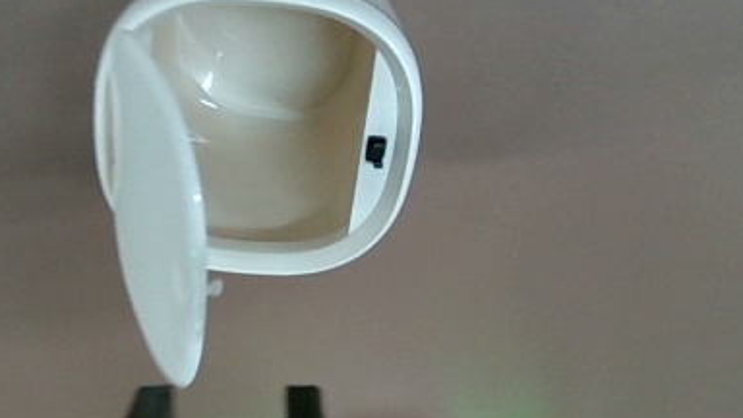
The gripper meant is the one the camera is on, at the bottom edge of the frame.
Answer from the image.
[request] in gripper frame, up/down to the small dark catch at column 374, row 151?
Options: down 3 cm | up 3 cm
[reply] up 3 cm
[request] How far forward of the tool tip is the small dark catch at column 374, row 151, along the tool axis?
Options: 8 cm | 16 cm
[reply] 16 cm
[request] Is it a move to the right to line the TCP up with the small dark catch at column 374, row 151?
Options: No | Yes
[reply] Yes
